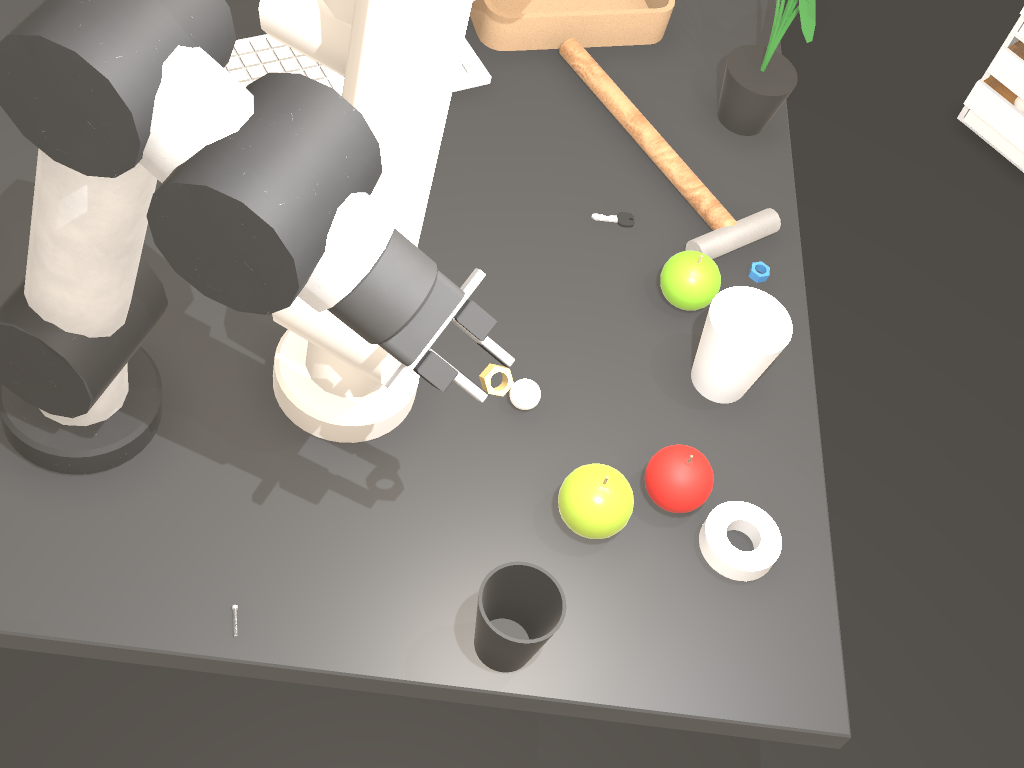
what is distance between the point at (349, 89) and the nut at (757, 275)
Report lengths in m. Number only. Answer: 0.61
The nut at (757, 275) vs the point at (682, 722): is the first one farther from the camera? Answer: Yes
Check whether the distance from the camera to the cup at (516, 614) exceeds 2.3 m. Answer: No
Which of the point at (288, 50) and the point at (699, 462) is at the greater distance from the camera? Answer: point at (288, 50)
